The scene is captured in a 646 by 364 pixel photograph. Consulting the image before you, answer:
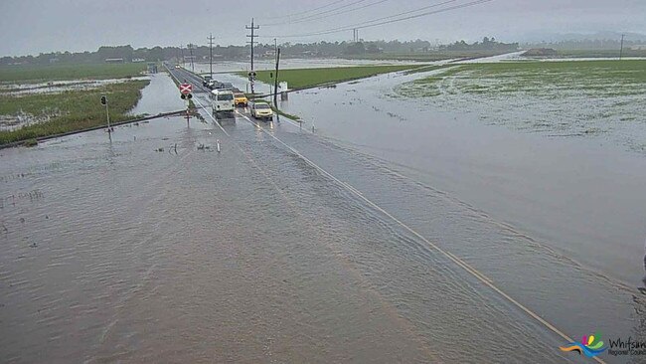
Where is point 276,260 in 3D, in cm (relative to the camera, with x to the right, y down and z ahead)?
(-114, 192, 1311)

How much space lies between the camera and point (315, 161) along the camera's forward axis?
80.2 feet

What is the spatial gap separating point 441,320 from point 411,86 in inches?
2338

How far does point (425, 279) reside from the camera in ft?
38.6

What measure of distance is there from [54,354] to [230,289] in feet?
11.7

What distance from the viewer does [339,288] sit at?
11461mm

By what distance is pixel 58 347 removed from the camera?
9477 millimetres

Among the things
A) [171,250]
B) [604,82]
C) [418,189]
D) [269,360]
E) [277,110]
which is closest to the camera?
[269,360]

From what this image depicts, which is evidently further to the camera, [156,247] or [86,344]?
[156,247]

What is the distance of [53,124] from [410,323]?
33.6 meters

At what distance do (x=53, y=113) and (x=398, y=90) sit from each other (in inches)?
1438

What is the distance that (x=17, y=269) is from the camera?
42.9ft

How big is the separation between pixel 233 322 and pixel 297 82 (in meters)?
70.1

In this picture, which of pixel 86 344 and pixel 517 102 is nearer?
pixel 86 344

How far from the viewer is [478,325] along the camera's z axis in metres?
9.80

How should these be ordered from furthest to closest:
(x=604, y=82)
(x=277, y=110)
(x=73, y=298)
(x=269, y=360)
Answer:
(x=604, y=82)
(x=277, y=110)
(x=73, y=298)
(x=269, y=360)

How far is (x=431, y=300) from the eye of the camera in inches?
426

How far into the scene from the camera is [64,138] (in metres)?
32.6

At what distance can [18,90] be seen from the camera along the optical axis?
72.4m

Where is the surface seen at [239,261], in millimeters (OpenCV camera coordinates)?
(-2078, 1955, 13148)

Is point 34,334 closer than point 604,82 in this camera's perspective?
Yes

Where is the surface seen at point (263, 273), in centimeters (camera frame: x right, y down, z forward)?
(-138, 212, 1238)

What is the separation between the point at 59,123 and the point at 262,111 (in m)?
14.0
